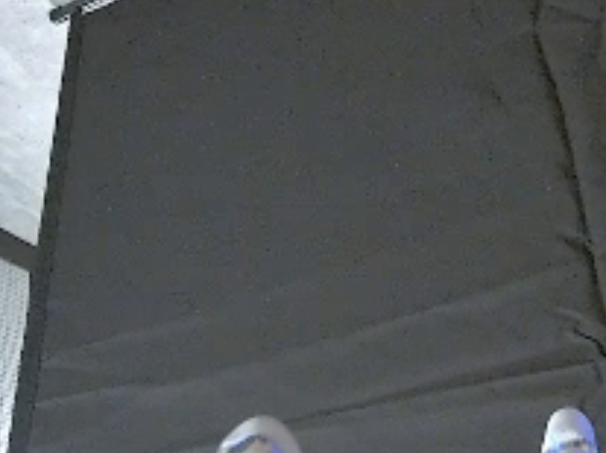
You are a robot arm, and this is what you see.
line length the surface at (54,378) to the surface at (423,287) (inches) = 20.4
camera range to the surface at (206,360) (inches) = 33.0
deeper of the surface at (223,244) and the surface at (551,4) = surface at (223,244)
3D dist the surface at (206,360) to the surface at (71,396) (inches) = 7.9
